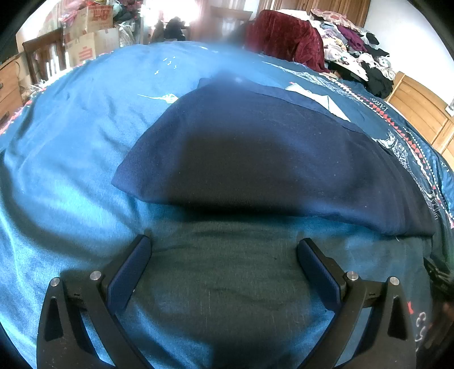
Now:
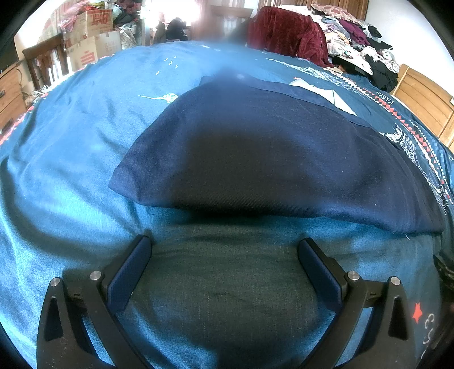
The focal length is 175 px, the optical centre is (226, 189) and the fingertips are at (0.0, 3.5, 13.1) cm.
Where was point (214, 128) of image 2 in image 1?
[213, 130]
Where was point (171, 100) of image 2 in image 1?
[171, 101]
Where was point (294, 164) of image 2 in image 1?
[289, 167]
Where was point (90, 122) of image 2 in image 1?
[91, 119]
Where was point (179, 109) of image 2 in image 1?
[179, 110]
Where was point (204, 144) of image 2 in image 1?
[204, 145]
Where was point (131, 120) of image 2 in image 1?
[131, 119]
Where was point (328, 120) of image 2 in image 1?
[322, 125]
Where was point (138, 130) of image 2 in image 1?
[138, 129]
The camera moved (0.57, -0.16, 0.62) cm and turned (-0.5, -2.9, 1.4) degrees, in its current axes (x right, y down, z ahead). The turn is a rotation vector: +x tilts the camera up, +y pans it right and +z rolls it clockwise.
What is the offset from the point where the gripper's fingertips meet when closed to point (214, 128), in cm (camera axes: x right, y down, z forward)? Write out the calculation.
Same point in image 1: (213, 130)
Lens distortion: small
With the camera's turn undone = (213, 130) rotated by (0.5, 2.9, -1.4) degrees = (220, 129)
Shift in x = 220 - 214 = 6 px, too small to triangulate
Depth by eye ≈ 15.6 cm
Right of the camera ≈ -1.1 cm
Down from the camera ≈ -5.7 cm
From the fingertips = (right, down, depth) - fingertips = (-1.1, -5.7, 15.6) - (0.0, 3.5, 13.1) = (-1.1, -9.2, 2.5) cm
Would the fingertips close on that exact spot? no
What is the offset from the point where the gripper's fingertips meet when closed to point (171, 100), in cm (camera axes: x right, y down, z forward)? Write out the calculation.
Same point in image 1: (171, 101)
Lens distortion: too large to triangulate
Depth by eye ≈ 20.8 cm
Right of the camera ≈ -7.5 cm
Down from the camera ≈ -12.2 cm
From the fingertips = (right, down, depth) - fingertips = (-7.5, -12.2, 20.8) - (0.0, 3.5, 13.1) = (-7.5, -15.7, 7.7) cm
Would the fingertips close on that exact spot? no
